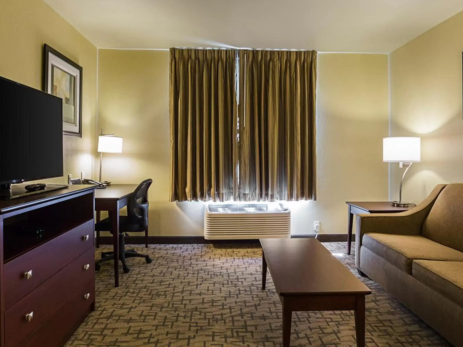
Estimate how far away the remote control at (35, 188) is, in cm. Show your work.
Edge pixels: (24, 188), (46, 185)
Actual size across the line of sight ≈ 13.0 cm
Apparent size = √((46 − 24)² + (188 − 185)²) = 22 px
Focal length ≈ 330 px
Depth = focal length × actual size ÷ apparent size = 330 × 13.0 ÷ 22 = 195.0 cm
